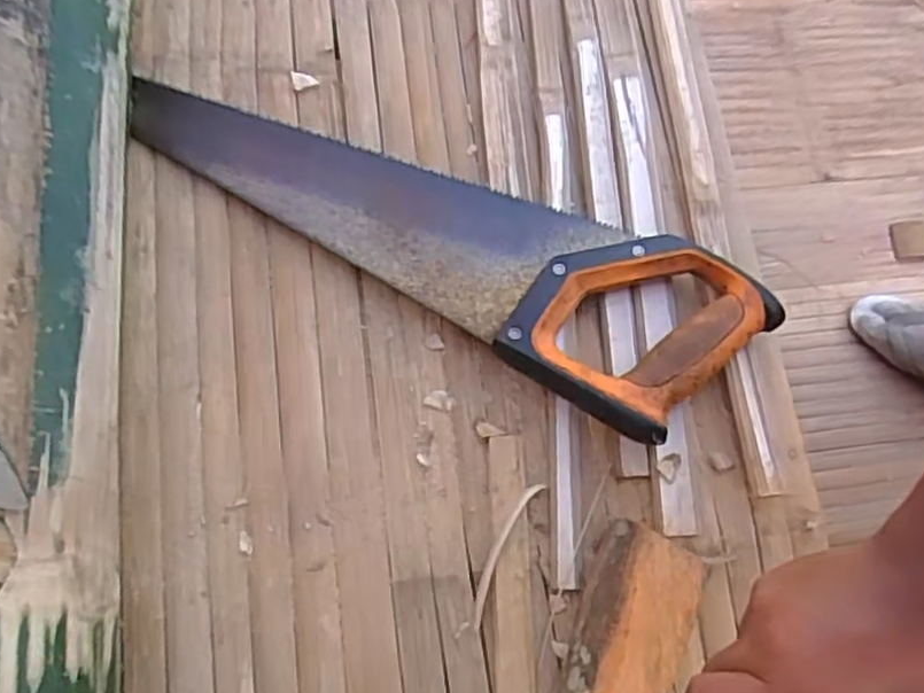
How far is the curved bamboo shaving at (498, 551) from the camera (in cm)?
48.1
